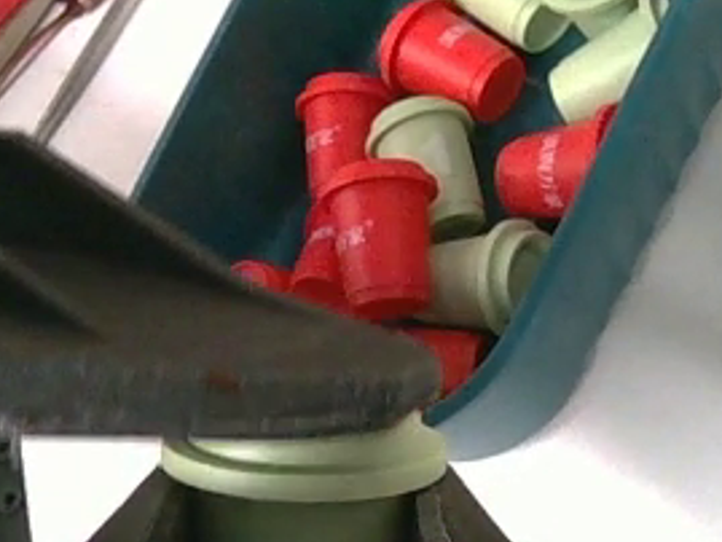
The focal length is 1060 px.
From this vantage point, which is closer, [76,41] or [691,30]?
[691,30]

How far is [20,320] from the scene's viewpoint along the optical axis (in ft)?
0.36

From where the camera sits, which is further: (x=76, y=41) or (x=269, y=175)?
(x=76, y=41)

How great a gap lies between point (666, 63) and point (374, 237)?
92mm

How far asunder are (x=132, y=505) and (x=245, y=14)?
0.28m

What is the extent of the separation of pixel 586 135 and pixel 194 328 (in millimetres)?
220

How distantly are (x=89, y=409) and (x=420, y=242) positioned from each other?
221 millimetres

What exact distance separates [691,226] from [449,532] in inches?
9.10

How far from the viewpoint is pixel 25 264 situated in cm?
12.0

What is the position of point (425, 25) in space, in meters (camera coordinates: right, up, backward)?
(0.021, 0.082, -0.365)

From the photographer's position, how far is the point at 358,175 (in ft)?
1.03

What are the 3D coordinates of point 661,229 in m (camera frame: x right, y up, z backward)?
(0.090, 0.012, -0.325)

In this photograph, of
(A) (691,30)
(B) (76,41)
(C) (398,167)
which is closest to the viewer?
(A) (691,30)

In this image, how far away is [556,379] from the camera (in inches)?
11.72

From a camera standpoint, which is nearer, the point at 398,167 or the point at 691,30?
the point at 691,30

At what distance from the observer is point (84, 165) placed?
0.49m

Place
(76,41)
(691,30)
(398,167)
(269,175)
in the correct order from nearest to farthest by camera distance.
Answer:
(691,30) < (398,167) < (269,175) < (76,41)

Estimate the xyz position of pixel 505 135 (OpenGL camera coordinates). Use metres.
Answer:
(0.048, 0.045, -0.364)

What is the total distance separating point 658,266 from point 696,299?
1.6 centimetres

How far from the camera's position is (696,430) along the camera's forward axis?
294 millimetres

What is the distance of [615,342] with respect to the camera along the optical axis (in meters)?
0.32

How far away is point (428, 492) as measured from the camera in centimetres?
12.4

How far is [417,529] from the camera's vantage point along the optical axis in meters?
0.12
